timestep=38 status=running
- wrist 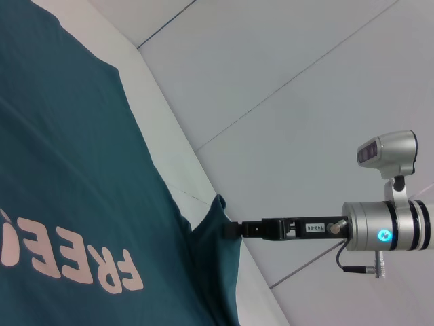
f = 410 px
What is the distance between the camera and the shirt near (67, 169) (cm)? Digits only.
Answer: 43.9
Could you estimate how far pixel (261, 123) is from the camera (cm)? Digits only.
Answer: 99.9
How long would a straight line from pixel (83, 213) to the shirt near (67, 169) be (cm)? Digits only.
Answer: 5.5
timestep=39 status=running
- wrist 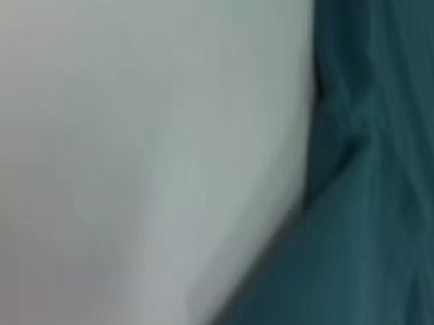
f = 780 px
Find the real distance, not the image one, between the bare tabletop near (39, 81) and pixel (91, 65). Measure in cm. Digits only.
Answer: 2.3
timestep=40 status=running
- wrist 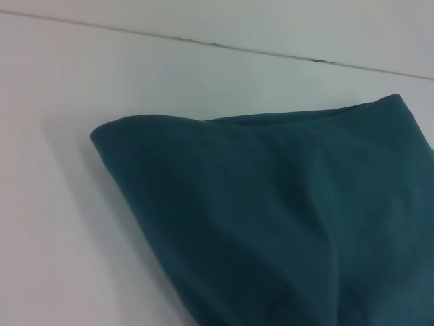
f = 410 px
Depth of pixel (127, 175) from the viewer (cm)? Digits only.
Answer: 21.6
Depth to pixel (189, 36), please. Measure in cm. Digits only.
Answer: 31.2
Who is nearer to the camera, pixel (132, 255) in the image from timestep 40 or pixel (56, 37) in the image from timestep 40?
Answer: pixel (132, 255) in the image from timestep 40
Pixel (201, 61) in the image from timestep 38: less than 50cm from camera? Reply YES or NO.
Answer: NO.
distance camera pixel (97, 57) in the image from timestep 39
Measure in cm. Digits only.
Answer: 20.2
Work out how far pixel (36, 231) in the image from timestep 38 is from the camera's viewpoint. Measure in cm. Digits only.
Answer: 34.0
